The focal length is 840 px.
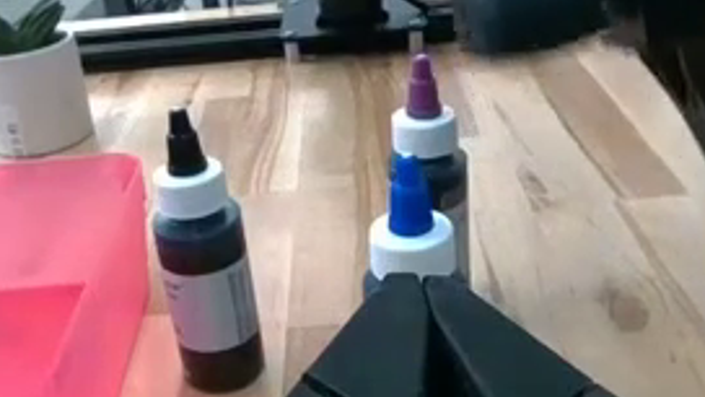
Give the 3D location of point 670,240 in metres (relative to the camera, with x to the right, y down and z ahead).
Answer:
(0.161, 0.021, 0.426)

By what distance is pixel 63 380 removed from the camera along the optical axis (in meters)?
0.284

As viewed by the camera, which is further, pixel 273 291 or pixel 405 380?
pixel 273 291

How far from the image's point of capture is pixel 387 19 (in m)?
0.736

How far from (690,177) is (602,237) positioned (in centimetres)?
8.6

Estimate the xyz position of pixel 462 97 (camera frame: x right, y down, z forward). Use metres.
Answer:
(0.082, -0.075, 0.622)

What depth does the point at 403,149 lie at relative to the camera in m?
0.349

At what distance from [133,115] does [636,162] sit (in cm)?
37.3

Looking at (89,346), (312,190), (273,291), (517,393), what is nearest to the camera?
(517,393)

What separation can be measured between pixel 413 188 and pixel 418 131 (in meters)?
0.082

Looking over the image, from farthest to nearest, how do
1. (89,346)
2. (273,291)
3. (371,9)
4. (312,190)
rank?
(371,9), (312,190), (273,291), (89,346)

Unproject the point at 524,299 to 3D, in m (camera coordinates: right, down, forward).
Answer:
(0.080, 0.047, 0.391)

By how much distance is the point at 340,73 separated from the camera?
696 mm

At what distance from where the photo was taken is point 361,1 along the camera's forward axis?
725 millimetres

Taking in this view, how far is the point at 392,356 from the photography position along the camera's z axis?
0.261 ft

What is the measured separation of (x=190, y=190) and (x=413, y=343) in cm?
24.5

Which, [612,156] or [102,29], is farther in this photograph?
[102,29]

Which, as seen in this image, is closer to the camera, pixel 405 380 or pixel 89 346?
pixel 405 380

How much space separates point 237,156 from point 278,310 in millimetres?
184

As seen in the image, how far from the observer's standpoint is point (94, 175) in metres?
0.408

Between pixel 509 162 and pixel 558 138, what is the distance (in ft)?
0.147

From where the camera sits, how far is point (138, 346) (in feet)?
1.266

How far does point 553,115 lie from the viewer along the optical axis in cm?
57.8
